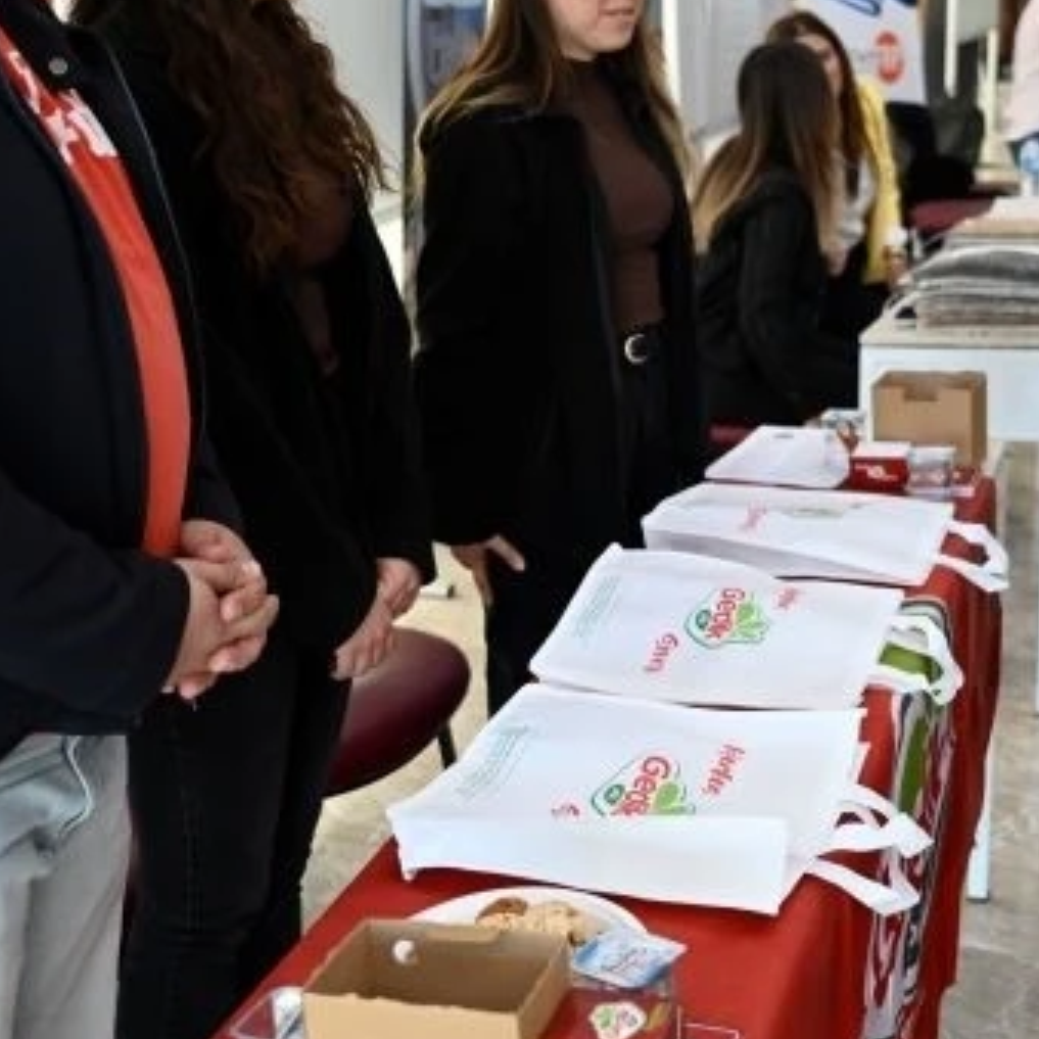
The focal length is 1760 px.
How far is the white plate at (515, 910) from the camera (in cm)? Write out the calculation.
Endpoints: (437, 903), (646, 932)
Actual size ≈ 15.0 cm
Size in pixels = √((646 - 437)² + (932 - 903)²) = 211 px
Depth = focal length · actual size / size in pixels = 1760 · 15.0 / 211 = 125.1 cm
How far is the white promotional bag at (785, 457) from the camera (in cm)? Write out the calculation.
Endpoints: (712, 462), (849, 472)
Actual size ≈ 17.9 cm
Size in pixels = √((849 - 712)² + (472 - 462)²) = 137 px
Depth = focal length · actual size / size in pixels = 1760 · 17.9 / 137 = 230.0 cm
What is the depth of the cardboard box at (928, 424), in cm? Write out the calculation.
Endpoints: (867, 415), (988, 415)
Actual size ≈ 16.7 cm
Size in pixels = 988 - 867 = 121 px
Depth = focal length · actual size / size in pixels = 1760 · 16.7 / 121 = 242.9 cm
